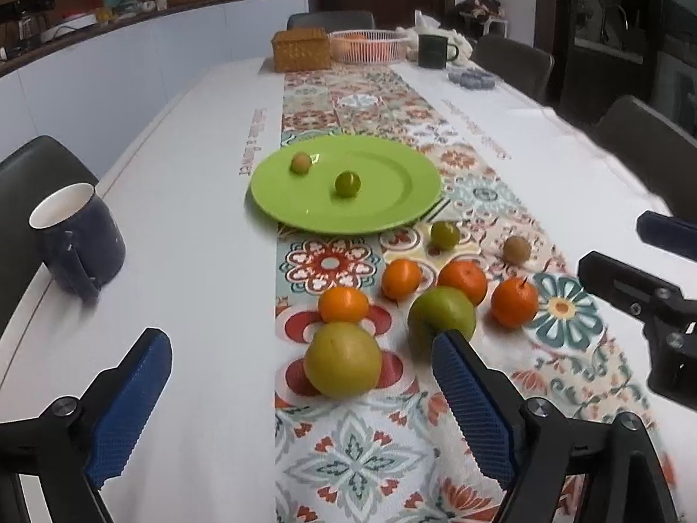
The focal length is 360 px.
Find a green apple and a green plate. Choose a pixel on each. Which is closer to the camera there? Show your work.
Green apple: at (441, 308), depth ≈ 22.3 cm
Green plate: at (401, 184), depth ≈ 41.5 cm
Depths: 22.3 < 41.5
Closer to the camera: green apple
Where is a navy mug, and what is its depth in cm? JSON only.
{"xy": [81, 247], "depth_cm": 29.4}
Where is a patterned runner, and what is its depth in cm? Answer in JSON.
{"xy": [385, 503], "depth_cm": 16.5}
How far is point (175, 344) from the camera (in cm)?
27.2
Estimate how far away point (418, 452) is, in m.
0.189
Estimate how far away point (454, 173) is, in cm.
44.0
